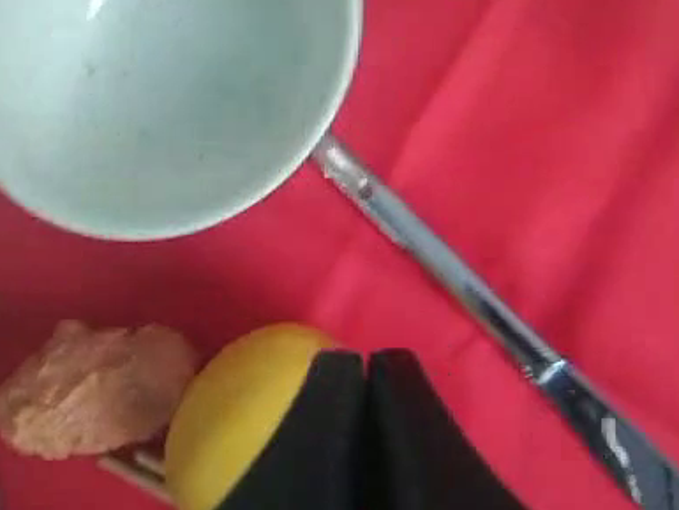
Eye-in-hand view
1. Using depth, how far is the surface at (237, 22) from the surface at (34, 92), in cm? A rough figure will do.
7
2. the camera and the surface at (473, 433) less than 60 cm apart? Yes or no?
Yes.
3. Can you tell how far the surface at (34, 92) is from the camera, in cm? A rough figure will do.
28
